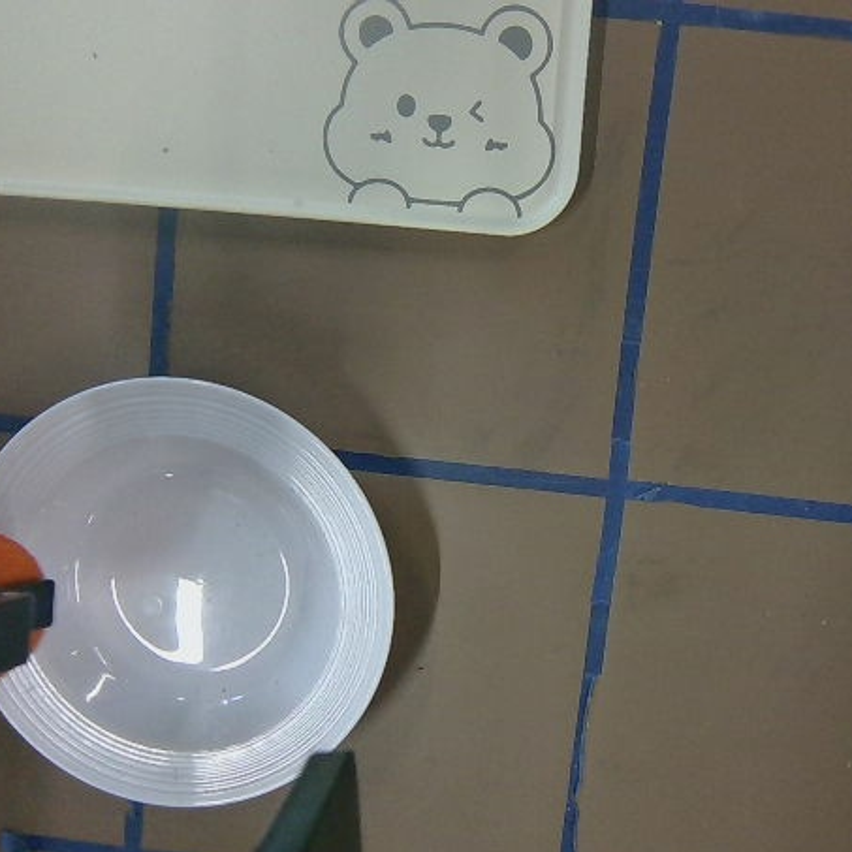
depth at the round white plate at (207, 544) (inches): 18
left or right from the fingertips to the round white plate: left
